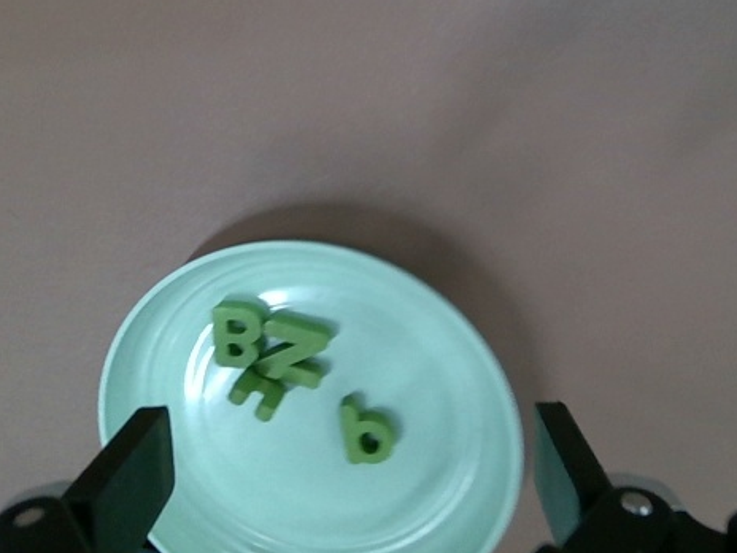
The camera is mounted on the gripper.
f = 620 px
Quick one: lateral offset from the jaws to the green plate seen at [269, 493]?
1: 5.2 cm right
2: 5.2 cm left
2
Please tell me if, in the camera image, the end effector must shift up or down to be aimed at the green plate.
1: up
2: down
2
